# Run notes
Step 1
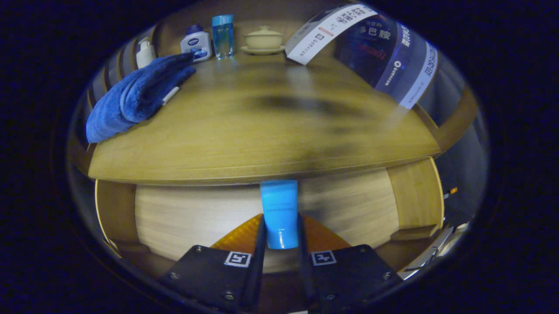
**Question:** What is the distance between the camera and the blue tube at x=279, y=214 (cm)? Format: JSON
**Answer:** {"value_cm": 13.0}

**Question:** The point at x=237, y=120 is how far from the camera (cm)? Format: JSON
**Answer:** {"value_cm": 9.6}

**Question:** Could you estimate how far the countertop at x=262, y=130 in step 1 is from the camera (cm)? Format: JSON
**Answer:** {"value_cm": 9.2}

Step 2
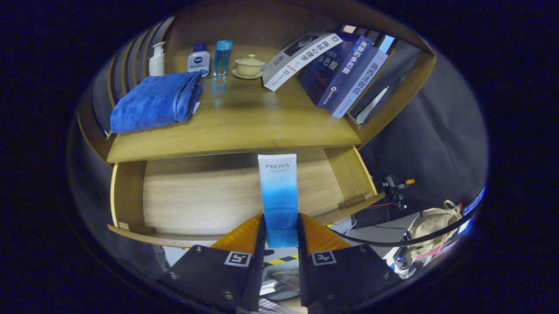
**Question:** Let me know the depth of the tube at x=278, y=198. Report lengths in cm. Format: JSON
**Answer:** {"value_cm": 13.5}

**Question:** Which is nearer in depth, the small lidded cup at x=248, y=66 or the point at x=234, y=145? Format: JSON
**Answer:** {"value": "point at x=234, y=145"}

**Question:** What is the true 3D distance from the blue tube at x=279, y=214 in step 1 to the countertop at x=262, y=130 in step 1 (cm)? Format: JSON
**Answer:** {"value_cm": 9.0}

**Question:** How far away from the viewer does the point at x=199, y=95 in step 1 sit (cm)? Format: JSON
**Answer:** {"value_cm": 11.2}

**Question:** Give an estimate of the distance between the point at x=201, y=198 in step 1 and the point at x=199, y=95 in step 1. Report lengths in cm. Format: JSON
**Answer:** {"value_cm": 15.3}

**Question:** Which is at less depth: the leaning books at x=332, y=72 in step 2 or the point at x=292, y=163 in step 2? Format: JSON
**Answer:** {"value": "point at x=292, y=163 in step 2"}

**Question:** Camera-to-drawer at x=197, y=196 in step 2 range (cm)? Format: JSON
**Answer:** {"value_cm": 24.3}

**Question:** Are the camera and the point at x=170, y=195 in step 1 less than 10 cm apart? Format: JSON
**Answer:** {"value": false}

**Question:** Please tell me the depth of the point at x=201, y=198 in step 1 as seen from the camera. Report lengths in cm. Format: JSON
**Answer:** {"value_cm": 17.4}

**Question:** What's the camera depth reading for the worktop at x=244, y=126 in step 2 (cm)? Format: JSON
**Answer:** {"value_cm": 22.2}

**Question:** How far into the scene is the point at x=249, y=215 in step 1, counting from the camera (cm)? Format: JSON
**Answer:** {"value_cm": 17.0}

